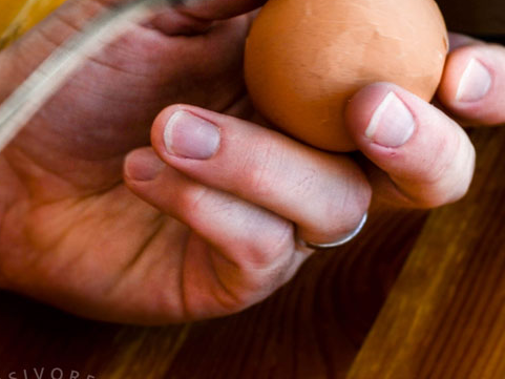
The silver ring at x=337, y=240 is at a depth of 14.4 in.
As the crow flies, the brown egg at x=341, y=46 to point x=261, y=362 is 3.6 in.
From where the picture was taken, the brown egg at x=341, y=46 is about 13.1 in away.
The photo places point x=448, y=276 at a depth of 15.3 in.
Point x=226, y=151 sits 13.4 in from the camera.
The distance of point x=226, y=151 from the silver ring at x=337, y=240 is about 1.7 in.
